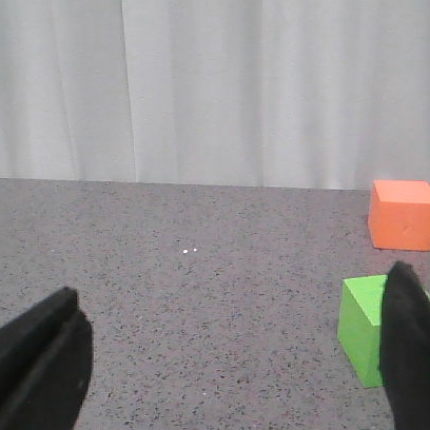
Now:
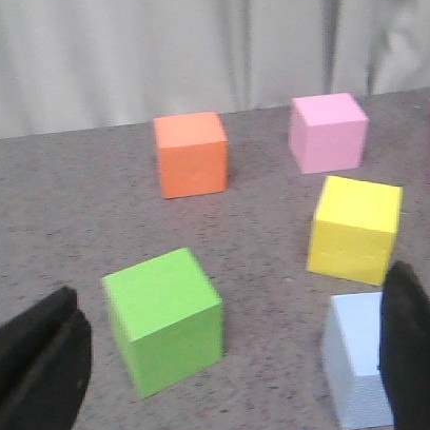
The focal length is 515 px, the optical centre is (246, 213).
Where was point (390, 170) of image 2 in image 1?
out of view
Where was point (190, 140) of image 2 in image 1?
[409, 199]
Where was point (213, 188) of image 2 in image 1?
[420, 246]
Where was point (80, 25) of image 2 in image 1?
[323, 105]
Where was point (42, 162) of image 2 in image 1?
[271, 206]
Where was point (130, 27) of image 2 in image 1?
[361, 110]
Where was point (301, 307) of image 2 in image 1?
out of view
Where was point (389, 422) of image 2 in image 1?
out of view
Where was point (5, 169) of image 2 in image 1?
[243, 206]
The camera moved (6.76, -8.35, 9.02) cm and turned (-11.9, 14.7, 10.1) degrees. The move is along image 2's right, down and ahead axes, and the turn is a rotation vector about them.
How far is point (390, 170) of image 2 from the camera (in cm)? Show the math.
Match in image 1: out of view, so can't triangulate
Depth: about 55.5 cm
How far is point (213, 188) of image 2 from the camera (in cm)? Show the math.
Match in image 1: (420, 246)
Lens distortion: small
Corrected for the turn = (420, 246) rotated by (11.9, -14.7, -10.1) degrees = (277, 121)
Shift in y = 121 - 188 = -67 px
Pixels from centre = 121 - 213 = -92 px
Depth = (focal length * move down - pixels from centre * move ahead) / shift = (515 * (-8.35) - (-92) * 9.02) / (-67) = (-4300.25 - (-829.84)) / (-67) = -3470.41 / (-67) = 51.8 cm
